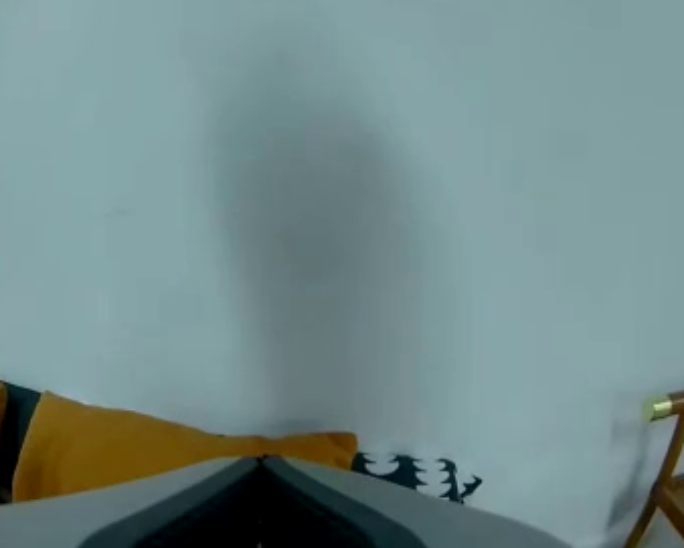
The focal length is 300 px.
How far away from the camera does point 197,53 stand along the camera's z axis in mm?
368

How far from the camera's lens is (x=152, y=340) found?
0.415m

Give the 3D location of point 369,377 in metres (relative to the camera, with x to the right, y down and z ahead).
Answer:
(0.039, 0.134, 0.393)

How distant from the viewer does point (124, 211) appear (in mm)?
400

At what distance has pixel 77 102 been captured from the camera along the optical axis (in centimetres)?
38.8

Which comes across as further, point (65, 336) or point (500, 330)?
point (65, 336)

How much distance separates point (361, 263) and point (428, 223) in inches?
3.65

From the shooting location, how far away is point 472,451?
0.390 m

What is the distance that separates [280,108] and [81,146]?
0.365 m

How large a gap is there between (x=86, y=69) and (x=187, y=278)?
0.449 m

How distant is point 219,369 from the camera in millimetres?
409

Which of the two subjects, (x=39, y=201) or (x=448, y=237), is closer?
(x=448, y=237)

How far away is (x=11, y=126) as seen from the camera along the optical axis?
1.325ft

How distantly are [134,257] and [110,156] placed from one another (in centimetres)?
17.8

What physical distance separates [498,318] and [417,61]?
0.326 m

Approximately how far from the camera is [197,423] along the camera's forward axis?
0.420 meters

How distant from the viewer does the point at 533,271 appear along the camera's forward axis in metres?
0.366

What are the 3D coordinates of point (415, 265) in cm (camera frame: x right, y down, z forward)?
(8.9, -1.0, 37.7)

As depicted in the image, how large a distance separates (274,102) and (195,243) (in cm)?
21.9

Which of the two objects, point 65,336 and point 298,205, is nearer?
point 298,205

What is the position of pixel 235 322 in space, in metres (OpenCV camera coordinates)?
(-0.146, 0.067, 0.401)
